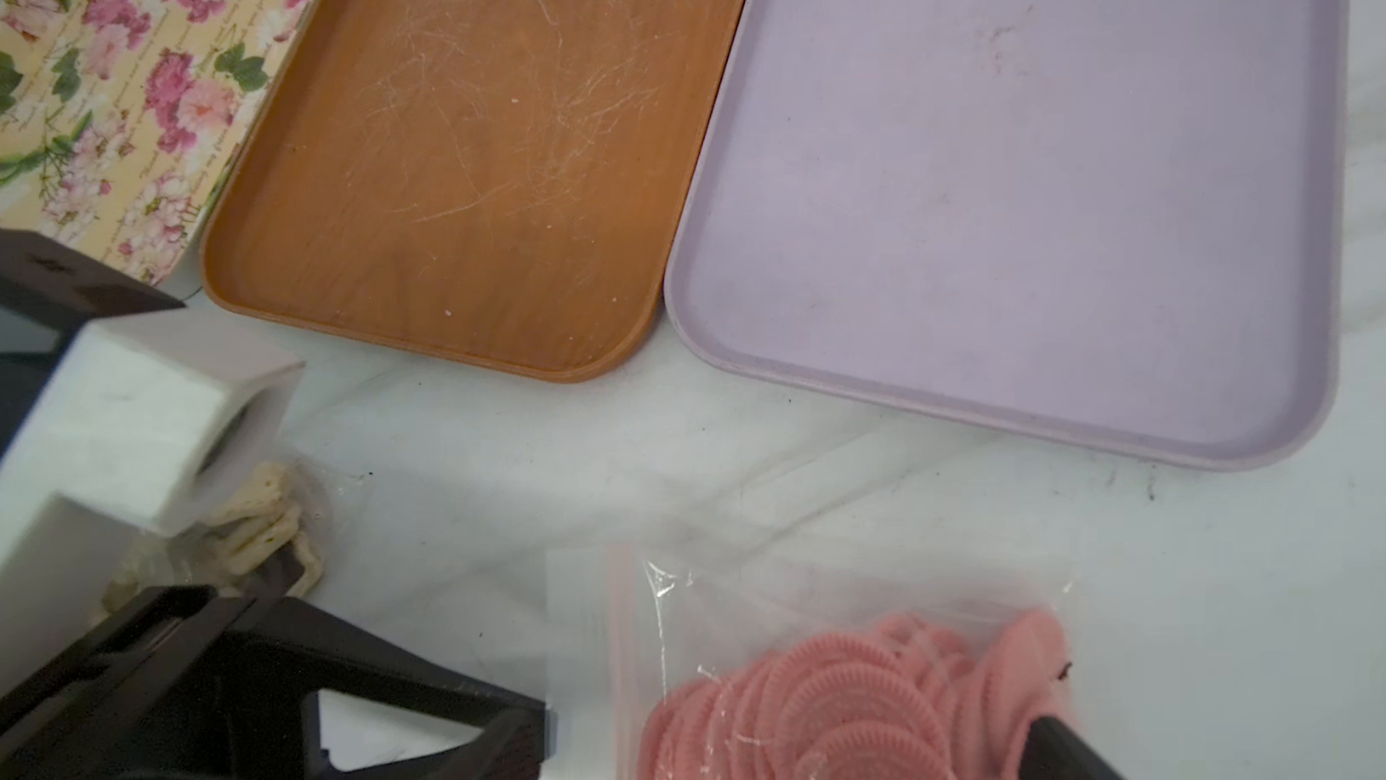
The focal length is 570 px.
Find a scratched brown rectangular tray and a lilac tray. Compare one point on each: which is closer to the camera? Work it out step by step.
Scratched brown rectangular tray: at (454, 200), depth: about 25.7 cm
Lilac tray: at (1010, 224), depth: about 21.2 cm
Comparison: 21.2 < 25.7
Answer: lilac tray
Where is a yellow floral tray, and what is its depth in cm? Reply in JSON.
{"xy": [137, 40], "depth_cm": 31.7}
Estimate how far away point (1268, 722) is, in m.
0.17
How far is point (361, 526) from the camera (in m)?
0.23
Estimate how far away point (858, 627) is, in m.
0.19
